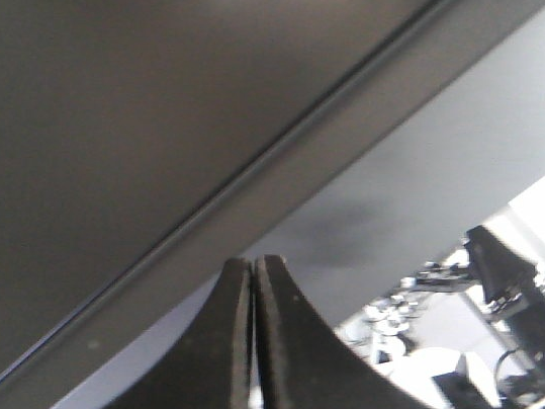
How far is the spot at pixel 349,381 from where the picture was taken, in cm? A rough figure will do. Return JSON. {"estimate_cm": 7}
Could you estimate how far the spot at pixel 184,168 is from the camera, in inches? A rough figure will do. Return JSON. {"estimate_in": 8}
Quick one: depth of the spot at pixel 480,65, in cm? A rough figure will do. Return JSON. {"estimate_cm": 17}
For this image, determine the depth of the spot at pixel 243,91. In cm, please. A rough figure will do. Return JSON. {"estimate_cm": 20}
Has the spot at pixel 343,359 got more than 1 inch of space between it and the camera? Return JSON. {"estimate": true}
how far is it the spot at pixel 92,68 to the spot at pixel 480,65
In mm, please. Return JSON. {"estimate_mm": 147}
